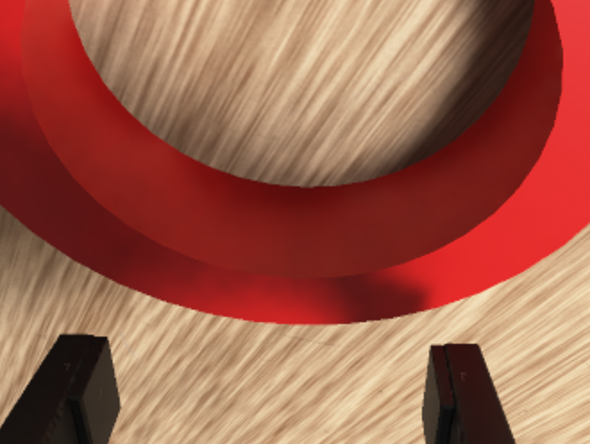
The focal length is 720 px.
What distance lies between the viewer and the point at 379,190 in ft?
0.477

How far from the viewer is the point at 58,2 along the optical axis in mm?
118

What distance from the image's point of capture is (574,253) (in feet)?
0.533

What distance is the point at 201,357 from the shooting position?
0.204 meters

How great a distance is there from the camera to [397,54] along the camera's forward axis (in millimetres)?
127

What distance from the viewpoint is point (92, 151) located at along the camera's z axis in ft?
0.411

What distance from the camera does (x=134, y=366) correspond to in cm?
20.9
